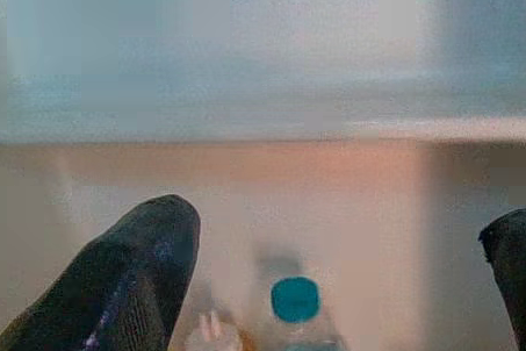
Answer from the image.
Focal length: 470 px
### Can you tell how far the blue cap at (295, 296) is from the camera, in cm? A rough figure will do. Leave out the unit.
26

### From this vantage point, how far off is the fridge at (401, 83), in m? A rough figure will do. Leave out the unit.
0.21

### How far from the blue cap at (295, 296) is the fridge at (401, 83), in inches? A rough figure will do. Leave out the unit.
5

